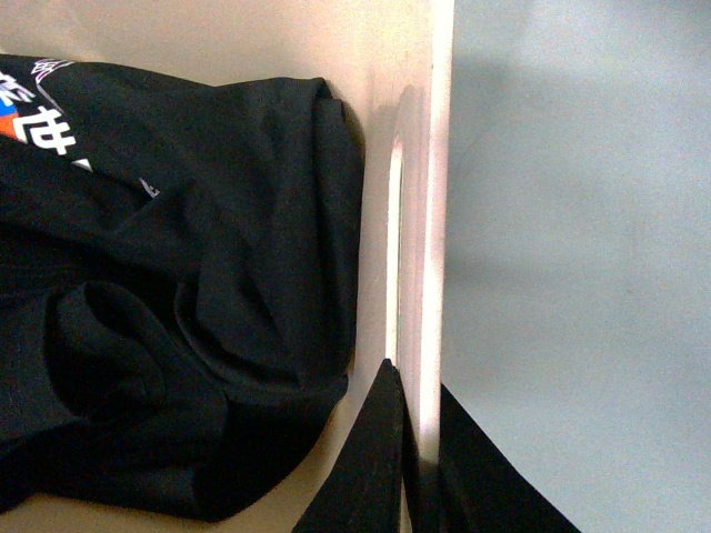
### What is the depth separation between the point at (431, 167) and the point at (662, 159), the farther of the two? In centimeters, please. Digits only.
28.1

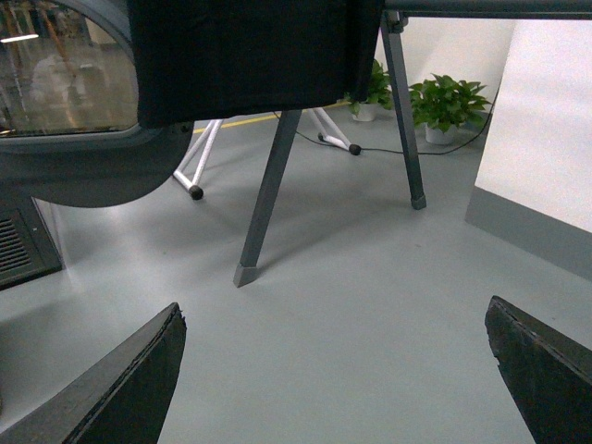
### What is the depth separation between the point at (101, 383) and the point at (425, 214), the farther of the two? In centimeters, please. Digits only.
116.3

